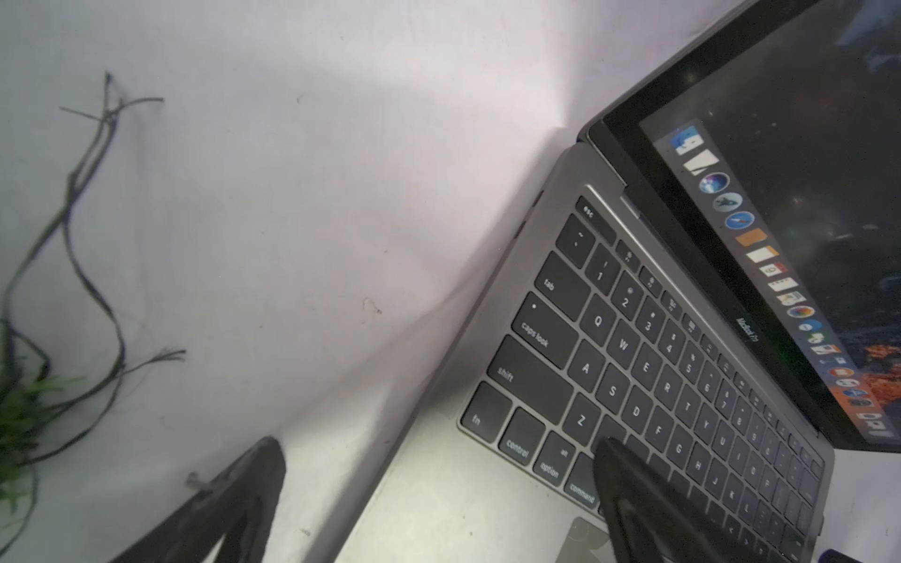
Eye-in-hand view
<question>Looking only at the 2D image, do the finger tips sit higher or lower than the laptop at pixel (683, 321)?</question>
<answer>Lower</answer>
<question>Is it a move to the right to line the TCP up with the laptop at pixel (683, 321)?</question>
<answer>Yes</answer>
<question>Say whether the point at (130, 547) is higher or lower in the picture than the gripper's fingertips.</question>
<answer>Lower</answer>
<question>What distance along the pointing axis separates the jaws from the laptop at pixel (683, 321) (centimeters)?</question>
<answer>7 cm</answer>
